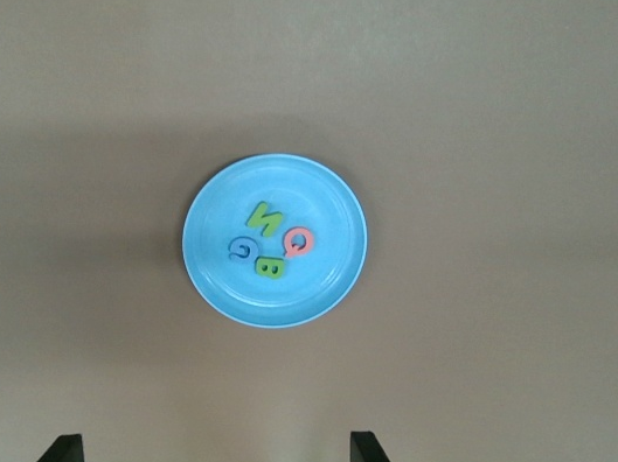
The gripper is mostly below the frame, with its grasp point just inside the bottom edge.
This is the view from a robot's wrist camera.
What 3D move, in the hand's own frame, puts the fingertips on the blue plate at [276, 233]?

4.7 centimetres right, 6.7 centimetres up, 34.8 centimetres forward

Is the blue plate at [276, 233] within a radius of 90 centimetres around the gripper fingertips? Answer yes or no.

yes

